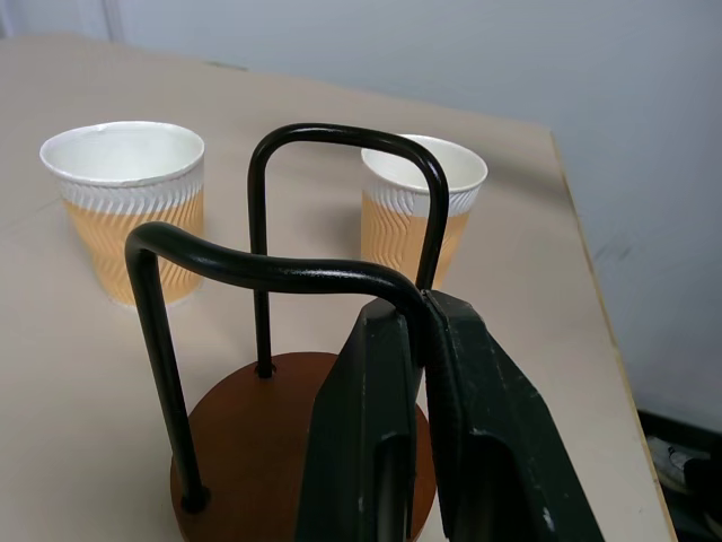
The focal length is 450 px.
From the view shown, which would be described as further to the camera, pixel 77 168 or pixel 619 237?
pixel 619 237

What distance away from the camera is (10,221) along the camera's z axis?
288 mm

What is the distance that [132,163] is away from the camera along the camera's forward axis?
25.1 centimetres

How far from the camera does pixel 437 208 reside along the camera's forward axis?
0.397 feet

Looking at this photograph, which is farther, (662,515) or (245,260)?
(662,515)

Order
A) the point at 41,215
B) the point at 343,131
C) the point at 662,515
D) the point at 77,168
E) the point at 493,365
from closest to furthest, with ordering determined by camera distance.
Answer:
the point at 493,365
the point at 343,131
the point at 662,515
the point at 77,168
the point at 41,215

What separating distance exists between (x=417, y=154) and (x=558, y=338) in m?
0.196

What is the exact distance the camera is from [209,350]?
225 mm

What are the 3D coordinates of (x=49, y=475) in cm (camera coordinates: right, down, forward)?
(-11.8, 7.7, 16.7)

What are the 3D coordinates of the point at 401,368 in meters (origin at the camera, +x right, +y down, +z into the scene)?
(0.006, 0.015, 0.068)

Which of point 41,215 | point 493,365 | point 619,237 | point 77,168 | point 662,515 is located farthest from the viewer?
point 619,237

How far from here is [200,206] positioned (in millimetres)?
238

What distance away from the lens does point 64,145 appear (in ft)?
0.727

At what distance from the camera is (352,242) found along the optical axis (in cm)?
31.3

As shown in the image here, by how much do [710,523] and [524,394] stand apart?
1078 mm

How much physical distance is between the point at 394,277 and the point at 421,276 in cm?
5.5

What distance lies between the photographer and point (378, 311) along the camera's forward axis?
82 millimetres

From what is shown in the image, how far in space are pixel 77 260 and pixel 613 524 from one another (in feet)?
1.022

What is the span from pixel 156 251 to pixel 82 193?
0.151 meters

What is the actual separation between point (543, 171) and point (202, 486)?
1.428 ft

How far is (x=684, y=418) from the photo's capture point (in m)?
0.856

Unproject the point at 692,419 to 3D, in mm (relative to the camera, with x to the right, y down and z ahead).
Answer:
(647, 286, 853)

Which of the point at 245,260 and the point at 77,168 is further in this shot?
the point at 77,168
